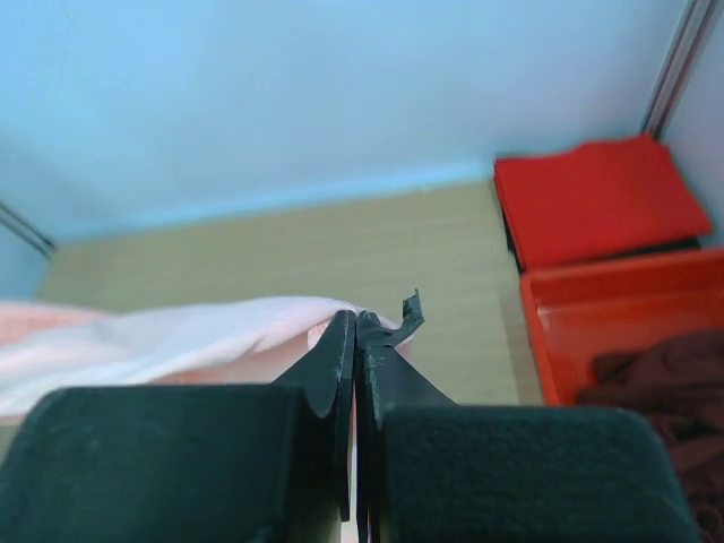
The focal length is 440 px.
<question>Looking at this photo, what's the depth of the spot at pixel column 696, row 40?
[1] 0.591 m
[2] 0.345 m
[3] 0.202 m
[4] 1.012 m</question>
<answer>[1] 0.591 m</answer>
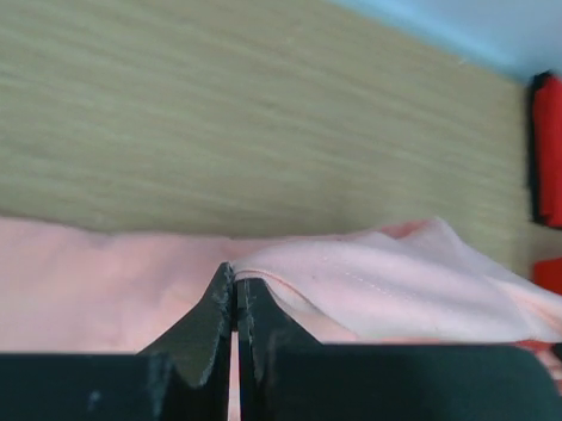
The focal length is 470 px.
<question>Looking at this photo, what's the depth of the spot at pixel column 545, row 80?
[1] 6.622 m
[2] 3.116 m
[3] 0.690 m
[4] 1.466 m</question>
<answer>[3] 0.690 m</answer>
